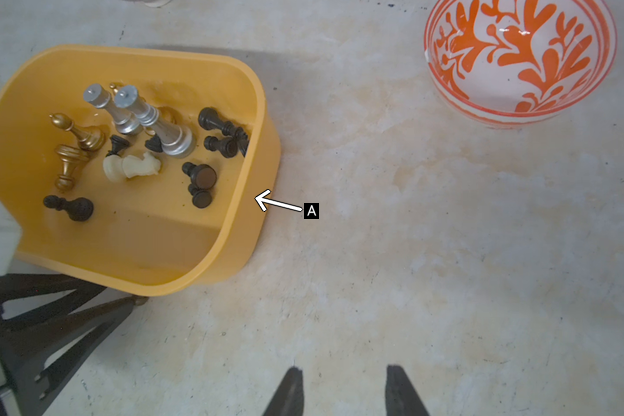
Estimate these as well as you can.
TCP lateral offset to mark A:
0.066 m to the left
